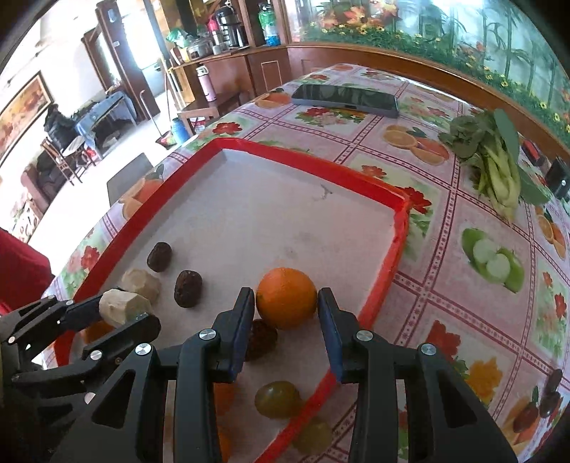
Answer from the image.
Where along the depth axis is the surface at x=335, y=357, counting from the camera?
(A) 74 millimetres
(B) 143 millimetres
(A) 74 millimetres
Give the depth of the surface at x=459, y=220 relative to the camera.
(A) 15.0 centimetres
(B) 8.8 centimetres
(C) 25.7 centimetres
(A) 15.0 centimetres
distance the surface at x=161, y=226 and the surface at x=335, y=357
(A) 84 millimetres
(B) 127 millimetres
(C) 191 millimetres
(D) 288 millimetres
(C) 191 millimetres
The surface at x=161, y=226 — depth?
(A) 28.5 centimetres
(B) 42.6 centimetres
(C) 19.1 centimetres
(C) 19.1 centimetres
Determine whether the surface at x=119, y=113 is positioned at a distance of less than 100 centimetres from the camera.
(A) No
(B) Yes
(A) No
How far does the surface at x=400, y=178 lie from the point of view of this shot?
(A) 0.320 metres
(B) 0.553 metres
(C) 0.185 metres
(C) 0.185 metres
